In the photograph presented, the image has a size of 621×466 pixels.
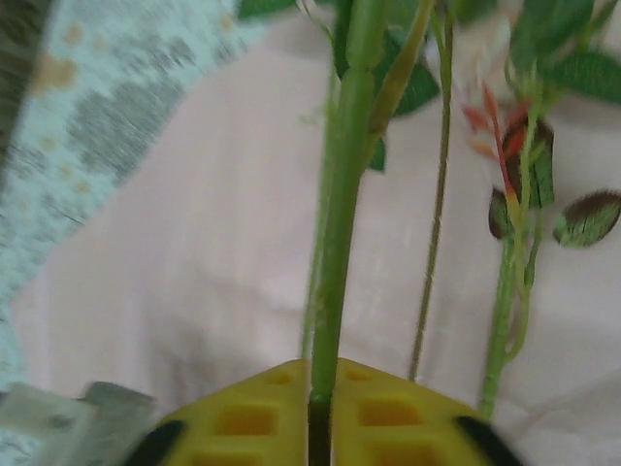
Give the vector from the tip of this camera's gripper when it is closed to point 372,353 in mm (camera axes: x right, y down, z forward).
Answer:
(29, 27, 102)

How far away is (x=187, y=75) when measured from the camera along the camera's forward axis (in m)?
0.28

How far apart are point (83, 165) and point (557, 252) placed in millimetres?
351

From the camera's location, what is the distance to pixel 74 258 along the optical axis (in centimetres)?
31.6

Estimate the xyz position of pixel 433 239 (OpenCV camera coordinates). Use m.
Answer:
(0.059, 0.003, 0.188)

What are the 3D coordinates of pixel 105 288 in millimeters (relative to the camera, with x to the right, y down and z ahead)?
(-163, 44, 294)

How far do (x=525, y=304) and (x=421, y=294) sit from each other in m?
0.05

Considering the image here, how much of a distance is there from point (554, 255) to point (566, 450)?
0.08m

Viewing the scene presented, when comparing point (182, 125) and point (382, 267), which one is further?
point (182, 125)

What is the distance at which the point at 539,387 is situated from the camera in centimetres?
16.1

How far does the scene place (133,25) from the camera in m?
0.31

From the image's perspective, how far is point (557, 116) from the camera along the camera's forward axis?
16.9 centimetres

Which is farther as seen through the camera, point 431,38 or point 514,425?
point 431,38

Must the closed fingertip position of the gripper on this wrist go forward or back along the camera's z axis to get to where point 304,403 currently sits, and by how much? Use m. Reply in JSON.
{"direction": "back", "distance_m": 0.025}

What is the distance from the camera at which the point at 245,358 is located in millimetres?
229

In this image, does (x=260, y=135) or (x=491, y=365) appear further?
(x=260, y=135)

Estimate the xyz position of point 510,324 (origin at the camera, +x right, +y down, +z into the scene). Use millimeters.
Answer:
(89, 41, 169)

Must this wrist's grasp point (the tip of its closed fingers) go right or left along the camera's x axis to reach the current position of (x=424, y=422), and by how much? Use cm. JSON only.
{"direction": "right", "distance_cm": 1.7}

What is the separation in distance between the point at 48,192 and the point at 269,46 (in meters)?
0.25

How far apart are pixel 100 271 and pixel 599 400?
32.3 centimetres

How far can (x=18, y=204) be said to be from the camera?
36.5cm

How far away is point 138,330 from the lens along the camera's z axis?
0.894 ft

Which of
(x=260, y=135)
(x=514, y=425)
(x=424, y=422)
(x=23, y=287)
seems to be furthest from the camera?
(x=23, y=287)

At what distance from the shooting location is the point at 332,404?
0.225ft

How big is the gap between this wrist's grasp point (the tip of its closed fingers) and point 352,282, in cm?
11.3

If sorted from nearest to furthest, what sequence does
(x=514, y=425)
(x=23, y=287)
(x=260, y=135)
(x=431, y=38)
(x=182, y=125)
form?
(x=514, y=425)
(x=431, y=38)
(x=260, y=135)
(x=182, y=125)
(x=23, y=287)

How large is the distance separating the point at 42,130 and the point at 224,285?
0.889 feet
